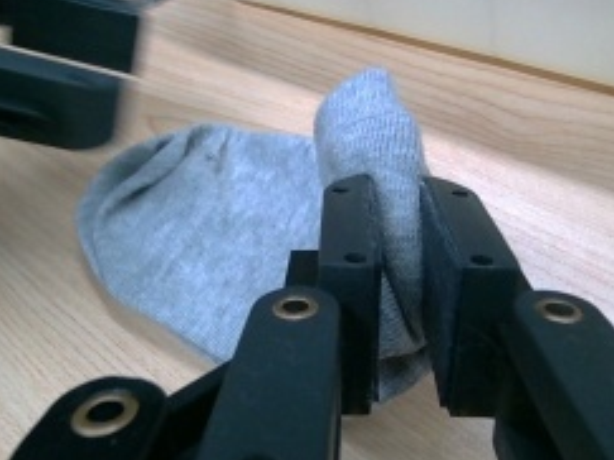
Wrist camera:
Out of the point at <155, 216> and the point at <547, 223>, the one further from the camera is the point at <155, 216>.
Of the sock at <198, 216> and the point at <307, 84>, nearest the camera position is the sock at <198, 216>.
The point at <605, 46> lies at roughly 163 millimeters from the camera.
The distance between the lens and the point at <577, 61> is 174 millimeters.
